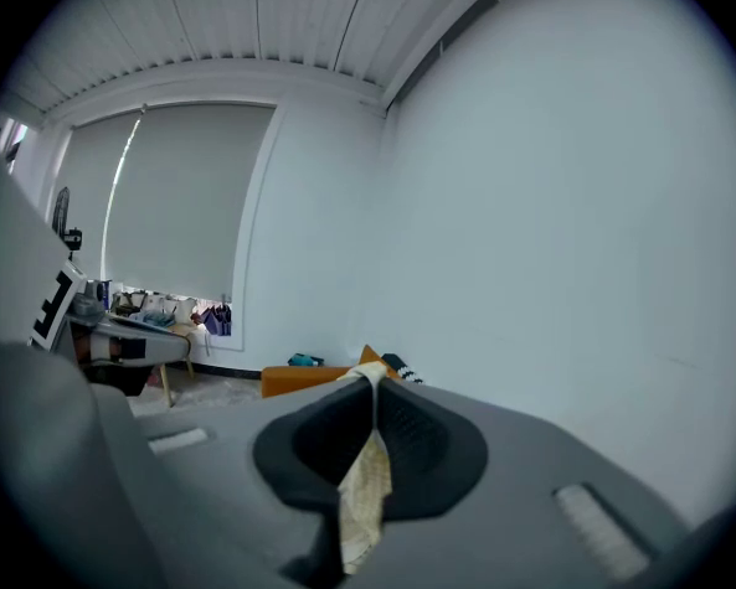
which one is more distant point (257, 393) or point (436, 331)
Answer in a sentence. Given point (257, 393) and point (436, 331), the farther one from the lens is point (257, 393).
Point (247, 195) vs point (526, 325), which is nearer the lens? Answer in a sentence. Between point (247, 195) and point (526, 325), the one closer to the camera is point (526, 325).
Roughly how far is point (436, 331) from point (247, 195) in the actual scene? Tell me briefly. Straight-line distance, point (436, 331) to point (247, 195): 1.66m.
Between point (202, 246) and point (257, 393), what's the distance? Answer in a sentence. Point (202, 246) and point (257, 393) are 1.33m apart.
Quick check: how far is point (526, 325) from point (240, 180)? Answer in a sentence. The distance from point (526, 325) to point (240, 180) is 2.08m.
